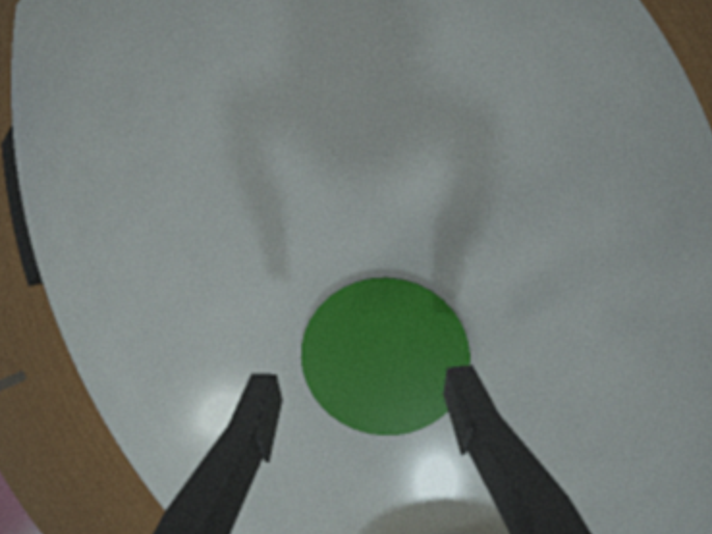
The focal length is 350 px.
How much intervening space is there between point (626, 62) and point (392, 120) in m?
0.148

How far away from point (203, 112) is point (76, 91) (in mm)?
150

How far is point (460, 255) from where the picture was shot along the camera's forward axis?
0.161 meters

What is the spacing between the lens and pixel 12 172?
854 millimetres

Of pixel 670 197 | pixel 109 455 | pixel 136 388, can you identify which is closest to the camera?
pixel 670 197

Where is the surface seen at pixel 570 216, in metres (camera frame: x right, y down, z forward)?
(0.107, -0.026, 0.150)

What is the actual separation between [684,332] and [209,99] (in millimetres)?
319

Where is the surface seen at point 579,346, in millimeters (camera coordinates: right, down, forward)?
(120, 41, 155)

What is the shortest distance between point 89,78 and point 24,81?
0.147 metres

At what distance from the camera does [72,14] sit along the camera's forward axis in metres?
0.187

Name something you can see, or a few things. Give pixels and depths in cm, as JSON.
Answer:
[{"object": "coaster", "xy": [383, 355], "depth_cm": 16.9}]

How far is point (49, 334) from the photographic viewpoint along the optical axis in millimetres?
1149

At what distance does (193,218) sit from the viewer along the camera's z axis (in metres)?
0.182

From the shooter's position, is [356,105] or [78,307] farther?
[78,307]

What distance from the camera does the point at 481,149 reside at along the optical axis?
0.154m

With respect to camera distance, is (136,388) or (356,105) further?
(136,388)

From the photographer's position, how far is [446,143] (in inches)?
6.15

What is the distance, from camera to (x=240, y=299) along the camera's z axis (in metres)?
0.182
